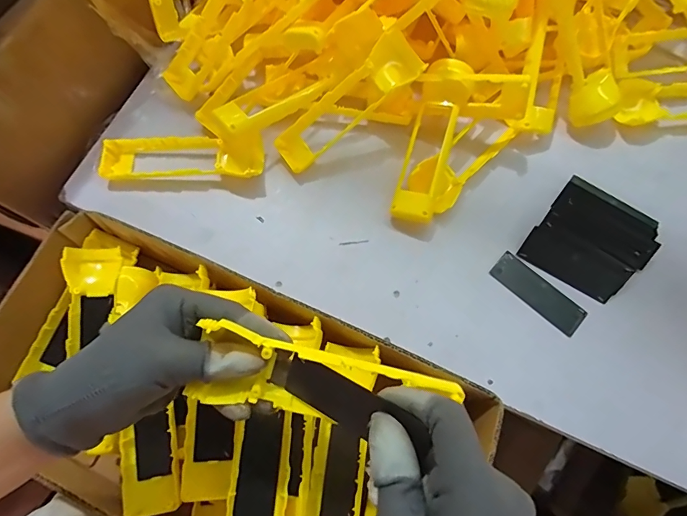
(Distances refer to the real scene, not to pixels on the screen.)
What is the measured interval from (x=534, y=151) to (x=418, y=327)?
0.23 metres

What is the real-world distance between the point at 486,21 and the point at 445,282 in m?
0.26

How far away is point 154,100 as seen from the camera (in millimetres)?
475

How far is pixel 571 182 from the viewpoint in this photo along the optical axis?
42.8 cm

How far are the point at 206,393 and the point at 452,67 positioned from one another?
0.37 m

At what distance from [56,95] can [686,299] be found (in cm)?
64.1

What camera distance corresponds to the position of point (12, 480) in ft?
0.81

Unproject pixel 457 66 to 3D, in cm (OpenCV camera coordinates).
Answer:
(11.4, -19.1, 41.8)

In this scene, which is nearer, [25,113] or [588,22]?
[25,113]

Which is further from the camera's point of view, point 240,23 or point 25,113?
point 240,23

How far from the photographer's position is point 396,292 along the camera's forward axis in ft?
1.33

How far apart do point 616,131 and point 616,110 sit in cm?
3.7

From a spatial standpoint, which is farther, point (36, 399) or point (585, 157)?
point (585, 157)

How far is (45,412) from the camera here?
0.716 ft

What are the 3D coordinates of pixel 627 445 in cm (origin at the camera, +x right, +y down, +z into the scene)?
(24.5, 16.2, 36.2)

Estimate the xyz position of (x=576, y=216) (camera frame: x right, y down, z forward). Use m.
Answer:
(0.226, -0.041, 0.408)

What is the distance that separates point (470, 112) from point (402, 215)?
131 mm

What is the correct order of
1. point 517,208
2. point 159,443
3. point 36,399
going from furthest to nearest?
point 517,208, point 159,443, point 36,399

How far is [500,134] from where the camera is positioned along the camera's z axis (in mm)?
456

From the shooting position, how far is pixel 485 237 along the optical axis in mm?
419

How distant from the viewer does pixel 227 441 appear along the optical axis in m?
0.34

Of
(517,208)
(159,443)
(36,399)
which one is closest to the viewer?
(36,399)

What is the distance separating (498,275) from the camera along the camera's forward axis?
408mm
